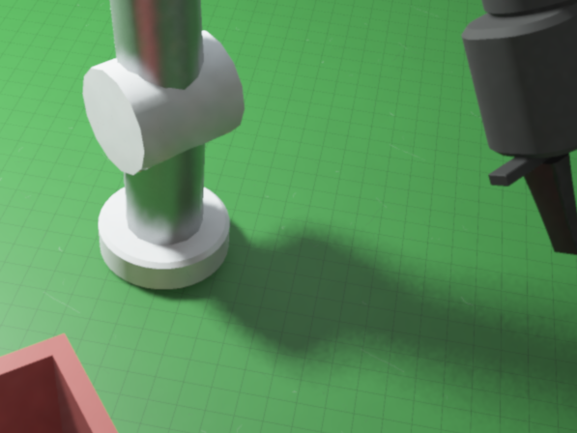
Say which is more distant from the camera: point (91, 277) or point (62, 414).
Point (91, 277).
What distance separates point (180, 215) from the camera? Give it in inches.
35.1 inches.
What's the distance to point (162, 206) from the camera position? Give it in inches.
34.6 inches.
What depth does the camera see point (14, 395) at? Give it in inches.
25.6 inches.
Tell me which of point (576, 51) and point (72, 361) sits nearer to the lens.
Point (576, 51).
